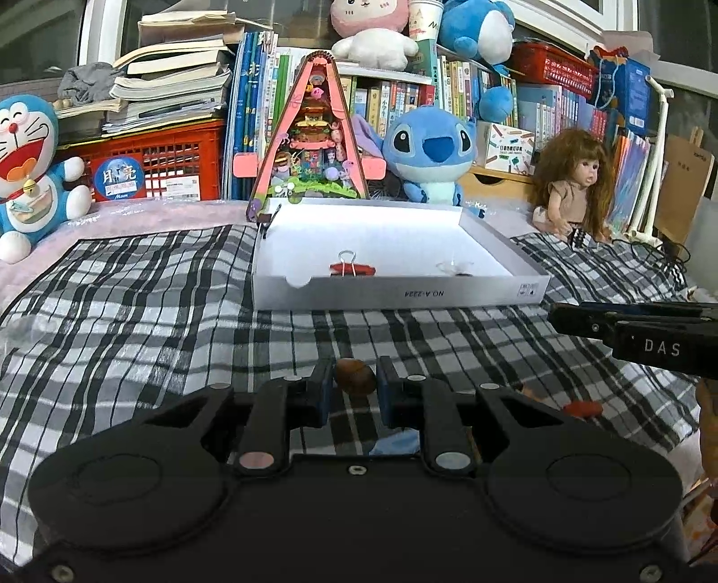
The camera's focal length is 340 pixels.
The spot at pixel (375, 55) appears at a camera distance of 50.4 cm.
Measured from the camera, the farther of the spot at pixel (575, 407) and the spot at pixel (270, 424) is the spot at pixel (575, 407).
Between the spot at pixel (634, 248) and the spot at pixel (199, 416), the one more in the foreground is the spot at pixel (199, 416).
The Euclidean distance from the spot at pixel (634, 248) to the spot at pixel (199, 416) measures 82.3 cm.
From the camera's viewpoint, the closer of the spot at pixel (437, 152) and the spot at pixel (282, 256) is the spot at pixel (282, 256).
